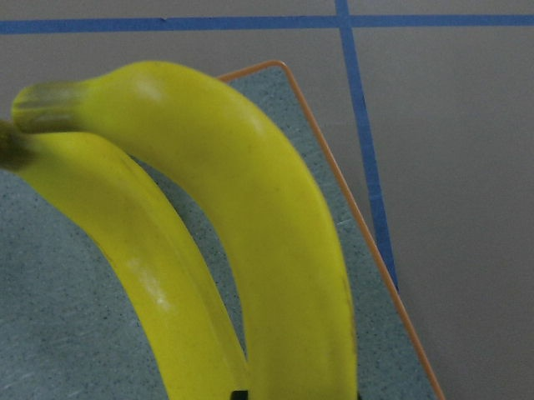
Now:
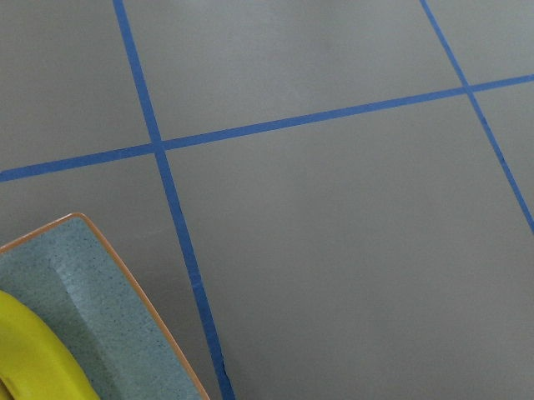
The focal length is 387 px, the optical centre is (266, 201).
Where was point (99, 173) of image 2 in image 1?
[274, 42]
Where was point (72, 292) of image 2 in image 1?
hidden
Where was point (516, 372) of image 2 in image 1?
out of view
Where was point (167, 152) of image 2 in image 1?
[354, 29]
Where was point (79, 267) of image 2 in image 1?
hidden
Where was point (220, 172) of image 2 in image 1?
[415, 65]
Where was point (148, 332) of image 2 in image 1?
[345, 231]
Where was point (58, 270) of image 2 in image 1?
hidden
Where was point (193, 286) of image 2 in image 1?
[371, 198]
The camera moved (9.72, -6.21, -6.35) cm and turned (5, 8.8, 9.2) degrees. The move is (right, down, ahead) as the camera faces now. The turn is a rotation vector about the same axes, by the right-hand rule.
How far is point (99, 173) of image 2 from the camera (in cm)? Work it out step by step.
In image 1: (274, 42)
Lens distortion: small
Without the rotation = (274, 42) rotated by (-5, -8.8, -9.2) degrees = (193, 84)
Parallax in x = 193 - 99 = 94 px
Pixels from centre = 193 - 266 = -73 px
Depth = (focal length · move right - pixels from centre · move ahead) / parallax = (387 · 9.72 - (-73) · (-6.35)) / 94 = (3761.64 - 463.55) / 94 = 3298.09 / 94 = 35.1 cm
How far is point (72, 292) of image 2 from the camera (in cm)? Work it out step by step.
In image 1: hidden, so can't triangulate
Depth by eye ≈ 27.3 cm
